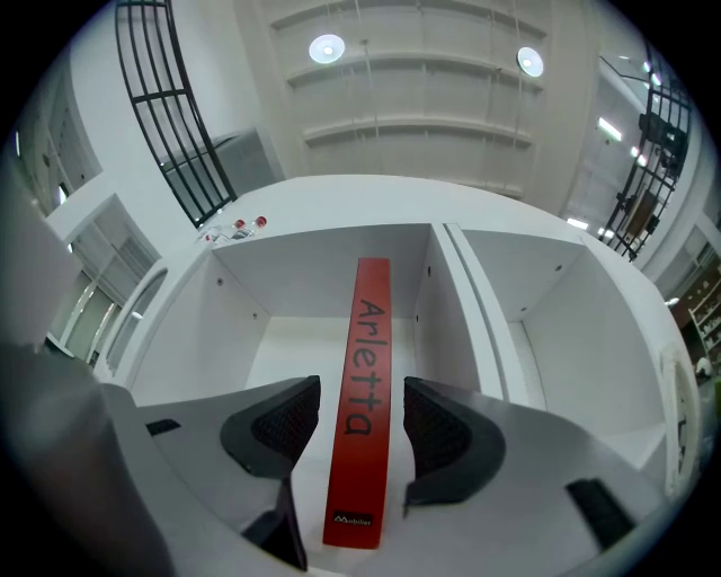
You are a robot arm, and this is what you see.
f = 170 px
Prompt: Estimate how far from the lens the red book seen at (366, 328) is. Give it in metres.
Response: Depth: 0.143 metres.

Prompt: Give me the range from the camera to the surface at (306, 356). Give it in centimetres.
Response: It's about 37.3 centimetres away.

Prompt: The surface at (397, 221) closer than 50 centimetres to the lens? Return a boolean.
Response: True

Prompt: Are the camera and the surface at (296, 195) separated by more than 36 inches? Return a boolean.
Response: True

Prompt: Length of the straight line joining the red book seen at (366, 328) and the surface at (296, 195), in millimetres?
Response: Close to 1454 millimetres.

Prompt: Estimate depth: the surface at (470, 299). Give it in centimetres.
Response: The surface at (470, 299) sits about 13.0 centimetres away.

